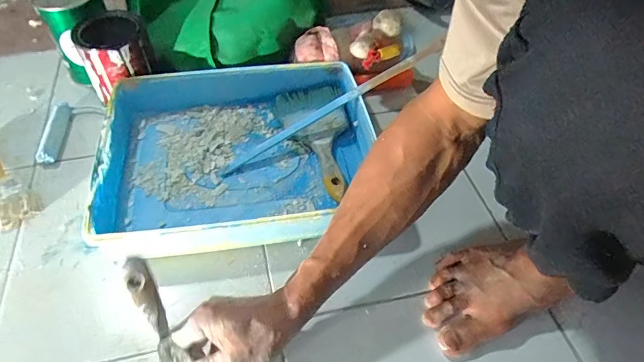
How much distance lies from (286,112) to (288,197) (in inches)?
6.65

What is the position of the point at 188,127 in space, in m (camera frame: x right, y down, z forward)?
(-0.208, -0.083, 0.635)

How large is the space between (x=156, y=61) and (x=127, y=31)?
0.06 m

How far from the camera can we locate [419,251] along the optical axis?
0.53m

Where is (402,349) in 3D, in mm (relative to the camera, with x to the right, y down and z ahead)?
(85, 180, 453)

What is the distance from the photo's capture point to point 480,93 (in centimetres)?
31.0

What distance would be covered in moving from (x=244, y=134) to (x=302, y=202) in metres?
0.16

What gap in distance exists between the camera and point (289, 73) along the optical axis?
640 millimetres

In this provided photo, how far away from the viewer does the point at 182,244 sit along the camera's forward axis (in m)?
0.47

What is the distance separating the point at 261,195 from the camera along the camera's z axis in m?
0.56

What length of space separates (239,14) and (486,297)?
20.15 inches

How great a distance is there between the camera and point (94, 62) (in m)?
0.58

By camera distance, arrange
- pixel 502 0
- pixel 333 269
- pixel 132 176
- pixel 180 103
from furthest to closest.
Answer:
pixel 180 103, pixel 132 176, pixel 333 269, pixel 502 0

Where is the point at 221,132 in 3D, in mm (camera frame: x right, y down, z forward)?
(-155, -74, 629)

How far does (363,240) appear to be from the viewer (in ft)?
1.31

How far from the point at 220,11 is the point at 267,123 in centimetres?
18.8

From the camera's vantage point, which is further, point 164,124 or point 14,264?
point 164,124

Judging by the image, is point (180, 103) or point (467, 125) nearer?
point (467, 125)

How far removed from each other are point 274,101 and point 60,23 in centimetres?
34.3

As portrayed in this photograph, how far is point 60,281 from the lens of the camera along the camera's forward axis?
1.577 ft

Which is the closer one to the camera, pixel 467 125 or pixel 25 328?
pixel 467 125

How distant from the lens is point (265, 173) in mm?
586

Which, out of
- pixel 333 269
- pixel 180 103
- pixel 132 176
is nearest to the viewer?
pixel 333 269
